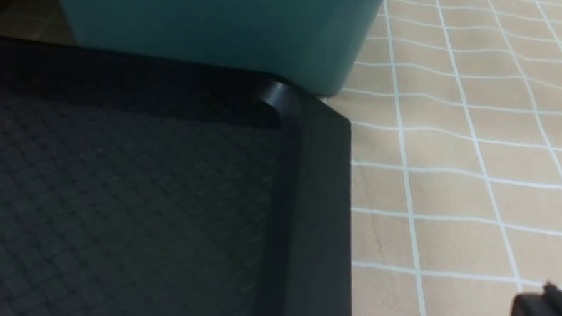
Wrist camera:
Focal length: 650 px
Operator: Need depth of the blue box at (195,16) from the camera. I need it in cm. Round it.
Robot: 39cm
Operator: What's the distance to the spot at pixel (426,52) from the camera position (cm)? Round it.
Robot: 50cm
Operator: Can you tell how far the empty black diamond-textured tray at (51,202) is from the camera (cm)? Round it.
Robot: 32cm
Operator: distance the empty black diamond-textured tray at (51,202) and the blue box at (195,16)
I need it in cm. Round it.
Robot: 14cm
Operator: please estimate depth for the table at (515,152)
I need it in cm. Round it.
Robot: 40cm
